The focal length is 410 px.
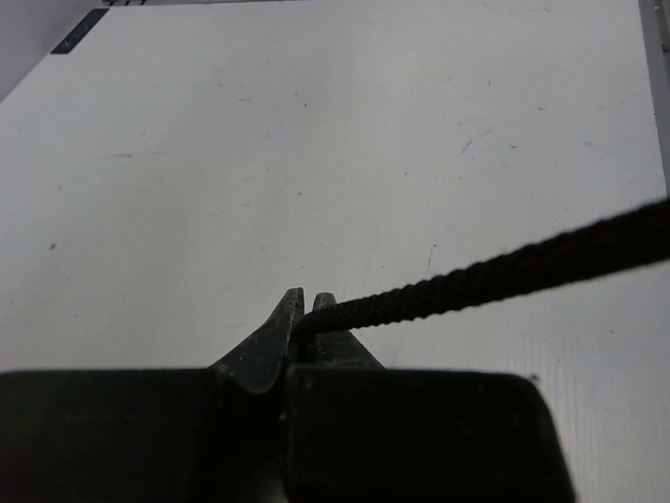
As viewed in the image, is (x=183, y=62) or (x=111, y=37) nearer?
(x=183, y=62)

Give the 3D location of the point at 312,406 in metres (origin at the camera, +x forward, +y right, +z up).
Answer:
(0.033, -0.001, -0.012)

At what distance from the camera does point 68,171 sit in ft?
1.372

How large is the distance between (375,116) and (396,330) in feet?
0.686

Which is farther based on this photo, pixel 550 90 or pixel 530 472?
pixel 550 90

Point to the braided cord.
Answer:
(492, 275)

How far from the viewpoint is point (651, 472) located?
212mm

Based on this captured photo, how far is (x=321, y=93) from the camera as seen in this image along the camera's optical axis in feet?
1.352

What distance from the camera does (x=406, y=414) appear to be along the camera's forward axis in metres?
0.032

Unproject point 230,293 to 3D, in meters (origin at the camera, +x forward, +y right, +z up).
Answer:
(0.311, -0.073, -0.029)

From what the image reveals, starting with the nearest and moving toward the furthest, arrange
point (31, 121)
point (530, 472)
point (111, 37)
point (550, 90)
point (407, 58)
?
point (530, 472), point (550, 90), point (407, 58), point (31, 121), point (111, 37)

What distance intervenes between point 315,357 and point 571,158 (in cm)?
32.0

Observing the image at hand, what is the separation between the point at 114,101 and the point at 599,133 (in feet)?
1.614

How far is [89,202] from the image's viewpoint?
388mm

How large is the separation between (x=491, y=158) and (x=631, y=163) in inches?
3.98

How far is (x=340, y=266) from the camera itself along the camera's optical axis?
1.007 ft

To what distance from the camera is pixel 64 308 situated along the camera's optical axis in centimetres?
32.9

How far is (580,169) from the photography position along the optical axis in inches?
12.39
